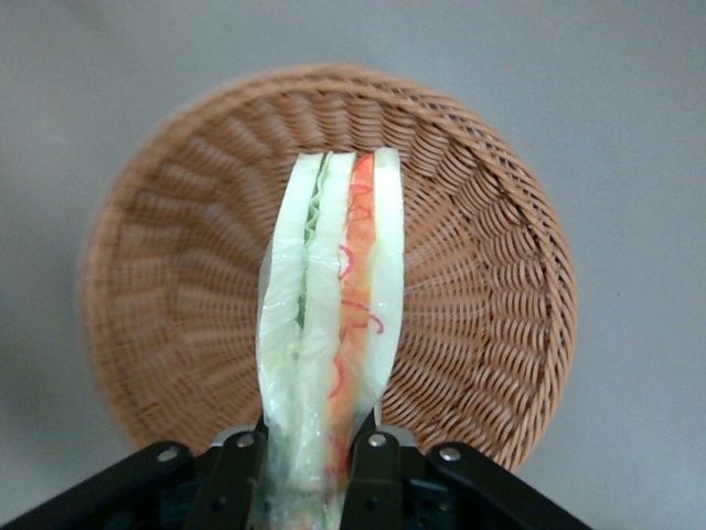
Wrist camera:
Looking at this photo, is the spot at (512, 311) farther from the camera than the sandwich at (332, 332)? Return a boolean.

True

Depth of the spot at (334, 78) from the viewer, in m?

0.230

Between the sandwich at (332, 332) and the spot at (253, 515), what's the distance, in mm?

57

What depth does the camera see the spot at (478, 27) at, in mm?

275

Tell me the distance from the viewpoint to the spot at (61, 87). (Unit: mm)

290

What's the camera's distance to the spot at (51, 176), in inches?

11.8

